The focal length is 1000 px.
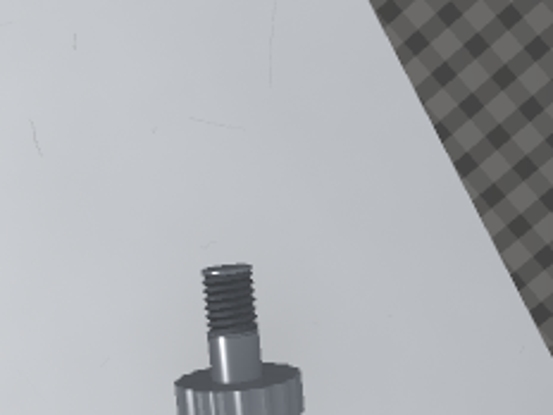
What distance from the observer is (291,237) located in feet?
1.30

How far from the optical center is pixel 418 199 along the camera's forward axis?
1.294 feet

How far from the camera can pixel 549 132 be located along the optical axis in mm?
393

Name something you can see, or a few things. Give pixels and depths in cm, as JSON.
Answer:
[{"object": "bolt", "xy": [237, 366], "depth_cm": 36.5}]

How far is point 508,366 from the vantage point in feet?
1.31

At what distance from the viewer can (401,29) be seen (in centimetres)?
39.1

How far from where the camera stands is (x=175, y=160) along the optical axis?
1.292ft
